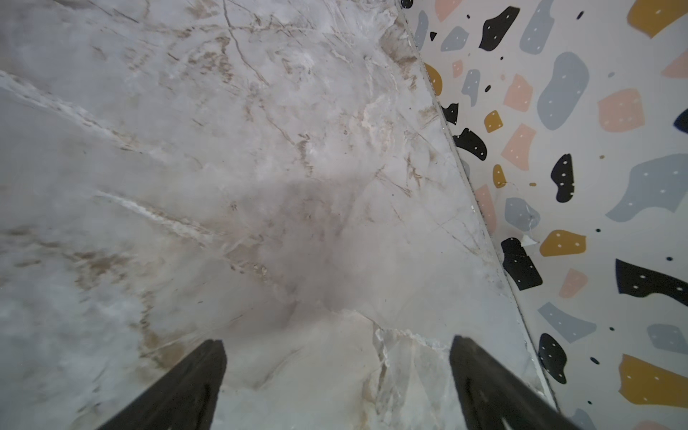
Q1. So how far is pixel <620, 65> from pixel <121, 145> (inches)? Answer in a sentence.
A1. The straight-line distance between pixel <620, 65> and pixel <121, 145> is 14.6 inches.

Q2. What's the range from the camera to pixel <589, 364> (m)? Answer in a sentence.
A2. The z-distance from the camera to pixel <589, 364> is 0.244 metres.

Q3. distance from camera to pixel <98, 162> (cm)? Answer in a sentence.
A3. Measured from the camera, pixel <98, 162> is 14.7 centimetres away.

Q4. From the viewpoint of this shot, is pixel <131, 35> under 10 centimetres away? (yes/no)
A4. no

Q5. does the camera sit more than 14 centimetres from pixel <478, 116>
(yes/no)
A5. yes

